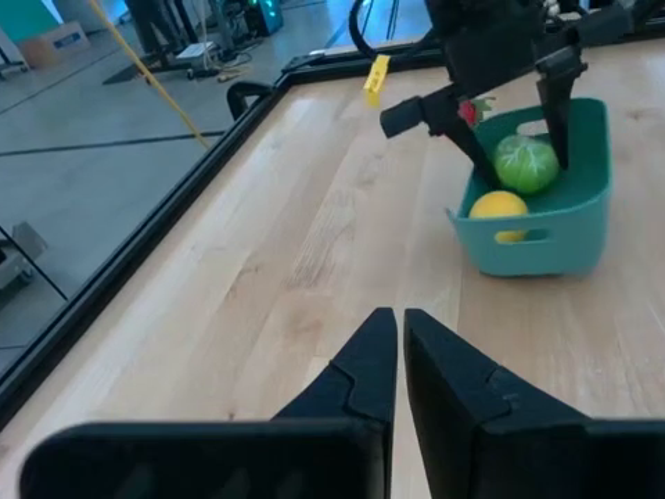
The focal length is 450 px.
[request] If the gripper is at the image centre, which way, right or left, must it move in the image to reach the lemon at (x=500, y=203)?
[reply] right
[request] If I flick the lemon sideways toward whichever left-or-right border of the image is farthest, does it go left or right?
[reply] left
